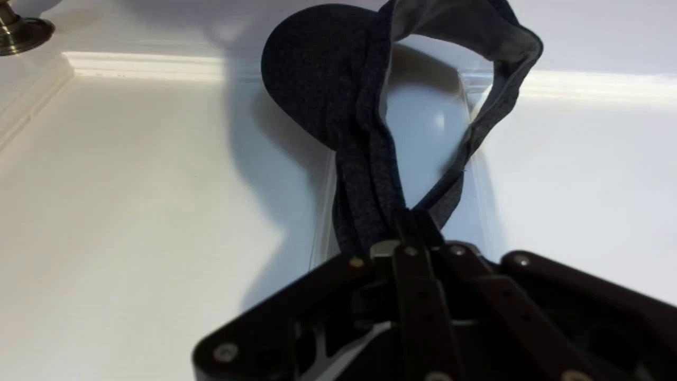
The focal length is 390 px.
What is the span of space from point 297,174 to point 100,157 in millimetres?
164

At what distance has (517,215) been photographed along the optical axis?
0.277 m

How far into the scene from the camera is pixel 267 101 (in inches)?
14.04

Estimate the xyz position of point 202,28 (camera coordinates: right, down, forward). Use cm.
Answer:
(-15.0, -17.8, 42.3)

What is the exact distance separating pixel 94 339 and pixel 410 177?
227 mm

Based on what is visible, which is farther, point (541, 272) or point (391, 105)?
point (391, 105)

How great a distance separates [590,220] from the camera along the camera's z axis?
273 mm

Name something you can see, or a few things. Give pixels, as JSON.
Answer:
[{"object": "cap", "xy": [320, 71]}]

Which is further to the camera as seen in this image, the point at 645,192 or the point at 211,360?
the point at 645,192

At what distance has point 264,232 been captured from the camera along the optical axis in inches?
10.60

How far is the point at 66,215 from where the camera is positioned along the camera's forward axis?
28.0 cm

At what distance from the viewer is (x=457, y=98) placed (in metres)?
0.349

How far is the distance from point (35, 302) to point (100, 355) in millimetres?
61

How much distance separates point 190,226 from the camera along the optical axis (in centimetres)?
27.3

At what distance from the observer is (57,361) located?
8.54 inches

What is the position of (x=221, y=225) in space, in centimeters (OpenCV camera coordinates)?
(-8.4, 2.4, 27.3)

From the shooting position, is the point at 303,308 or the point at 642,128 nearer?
the point at 303,308

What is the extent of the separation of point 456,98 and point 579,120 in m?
0.107
